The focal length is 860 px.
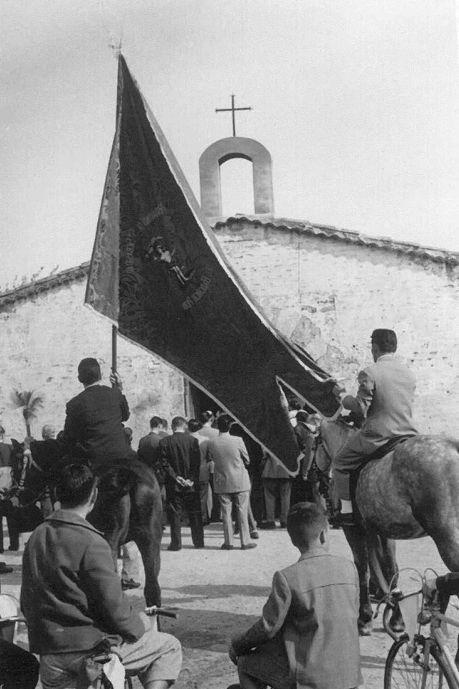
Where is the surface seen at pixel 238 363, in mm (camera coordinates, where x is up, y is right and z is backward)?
(-117, 54, -5363)

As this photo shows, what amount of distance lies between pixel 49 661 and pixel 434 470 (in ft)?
10.0

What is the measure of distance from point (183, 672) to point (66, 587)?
2378mm

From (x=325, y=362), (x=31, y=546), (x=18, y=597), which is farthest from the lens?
(x=325, y=362)

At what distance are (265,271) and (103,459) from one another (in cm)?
1293

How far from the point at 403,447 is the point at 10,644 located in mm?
3157

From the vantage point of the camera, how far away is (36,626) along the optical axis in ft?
12.8

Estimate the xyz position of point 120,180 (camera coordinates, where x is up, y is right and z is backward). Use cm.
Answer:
(116, -77, -608)

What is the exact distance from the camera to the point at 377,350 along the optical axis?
22.5ft

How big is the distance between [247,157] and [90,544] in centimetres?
1814

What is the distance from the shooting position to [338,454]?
6.80m

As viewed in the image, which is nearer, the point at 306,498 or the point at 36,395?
the point at 306,498

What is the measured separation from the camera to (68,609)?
3.84 metres

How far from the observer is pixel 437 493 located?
5.90m

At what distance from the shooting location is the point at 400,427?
6.57 m

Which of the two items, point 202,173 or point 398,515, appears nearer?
point 398,515

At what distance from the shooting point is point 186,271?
554 centimetres

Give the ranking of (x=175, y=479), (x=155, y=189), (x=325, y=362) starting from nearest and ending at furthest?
(x=155, y=189), (x=175, y=479), (x=325, y=362)

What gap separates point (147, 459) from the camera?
12.8m

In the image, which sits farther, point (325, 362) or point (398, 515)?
point (325, 362)

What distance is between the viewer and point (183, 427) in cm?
1230

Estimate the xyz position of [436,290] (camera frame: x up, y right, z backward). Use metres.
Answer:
(1.18, 4.51, -18.80)

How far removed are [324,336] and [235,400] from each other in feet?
45.6
